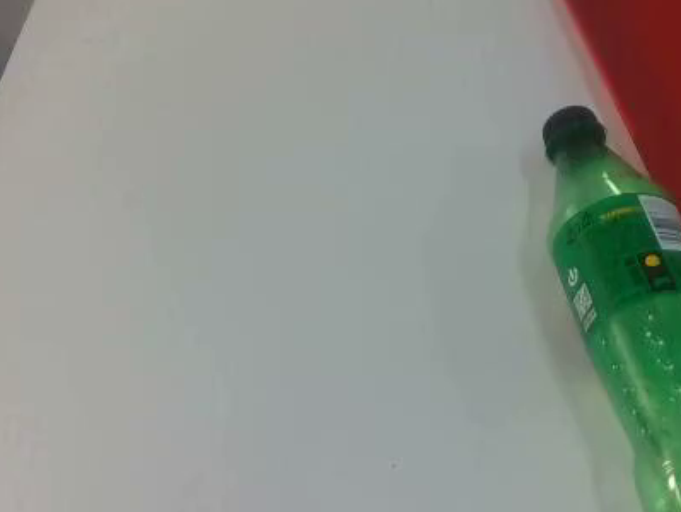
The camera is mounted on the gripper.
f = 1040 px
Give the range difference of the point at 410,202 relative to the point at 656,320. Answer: 5.3 inches.
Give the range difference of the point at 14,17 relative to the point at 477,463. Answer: 16.5 inches.
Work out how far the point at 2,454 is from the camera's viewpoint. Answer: 19.0 inches.
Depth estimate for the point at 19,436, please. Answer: 19.2 inches.
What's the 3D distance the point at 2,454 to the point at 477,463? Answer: 8.6 inches.
